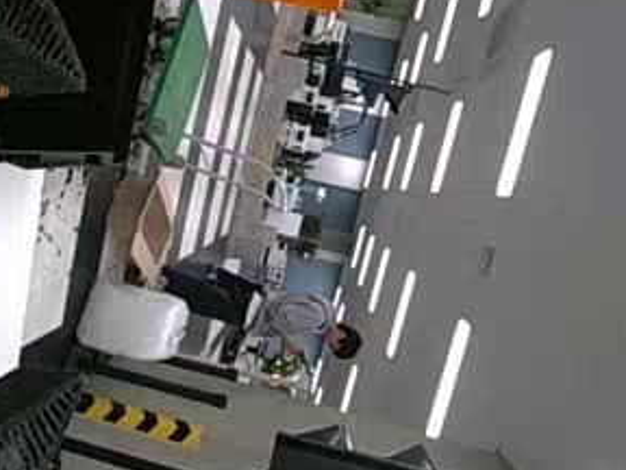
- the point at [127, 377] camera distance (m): 2.48
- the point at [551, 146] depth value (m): 3.77
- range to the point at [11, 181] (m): 0.50
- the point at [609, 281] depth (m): 2.68
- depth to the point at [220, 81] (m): 4.23
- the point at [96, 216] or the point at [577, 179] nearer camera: point at [96, 216]
